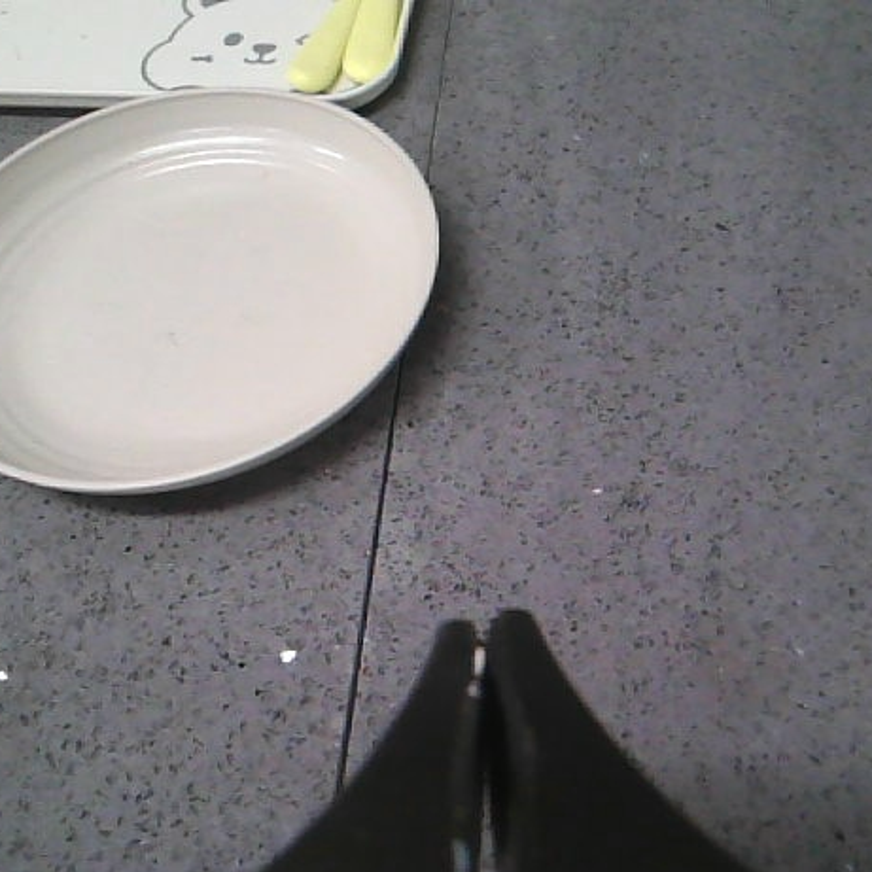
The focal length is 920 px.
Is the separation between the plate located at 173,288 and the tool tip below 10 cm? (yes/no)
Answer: no
